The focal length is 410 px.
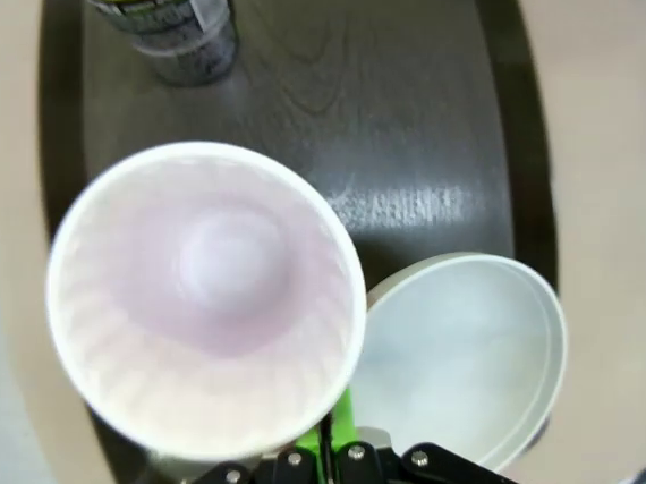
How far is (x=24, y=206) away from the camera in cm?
18.7

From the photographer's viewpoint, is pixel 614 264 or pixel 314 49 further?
pixel 614 264

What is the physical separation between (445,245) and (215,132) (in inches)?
5.87

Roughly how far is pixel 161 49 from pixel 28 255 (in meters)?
0.143

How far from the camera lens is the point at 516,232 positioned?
0.840 ft

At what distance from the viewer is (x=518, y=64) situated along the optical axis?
24.5 cm

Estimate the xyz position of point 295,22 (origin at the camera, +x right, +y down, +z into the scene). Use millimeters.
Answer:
(-14, -125, 210)

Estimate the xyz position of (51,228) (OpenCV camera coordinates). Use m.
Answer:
(-0.150, -0.008, 0.193)

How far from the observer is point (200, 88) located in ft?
0.663

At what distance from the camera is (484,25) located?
23.5cm

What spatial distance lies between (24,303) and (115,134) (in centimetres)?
11.2

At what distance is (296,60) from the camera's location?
21.3 centimetres

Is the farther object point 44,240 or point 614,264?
point 614,264

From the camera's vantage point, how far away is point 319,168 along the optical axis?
0.222m

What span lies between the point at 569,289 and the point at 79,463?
368 millimetres

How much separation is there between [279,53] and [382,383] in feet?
0.580

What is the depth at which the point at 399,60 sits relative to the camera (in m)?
0.224

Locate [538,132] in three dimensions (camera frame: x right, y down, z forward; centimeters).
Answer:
(15.3, -7.8, 25.6)

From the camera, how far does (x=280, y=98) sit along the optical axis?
214 mm

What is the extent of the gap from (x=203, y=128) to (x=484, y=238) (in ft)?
0.596
